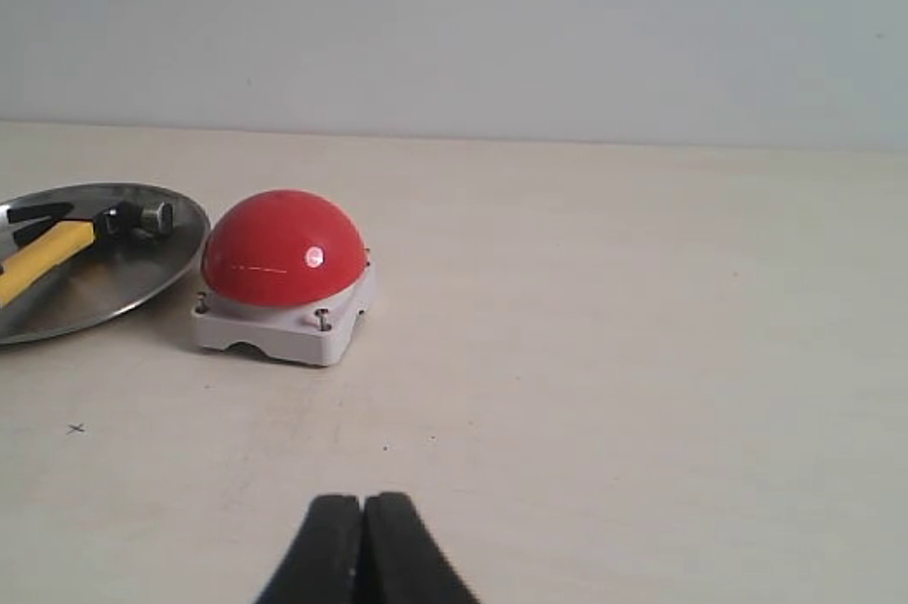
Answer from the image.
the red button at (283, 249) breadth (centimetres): 8
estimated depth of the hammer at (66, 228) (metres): 0.50
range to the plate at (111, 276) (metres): 0.55
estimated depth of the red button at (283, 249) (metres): 0.43
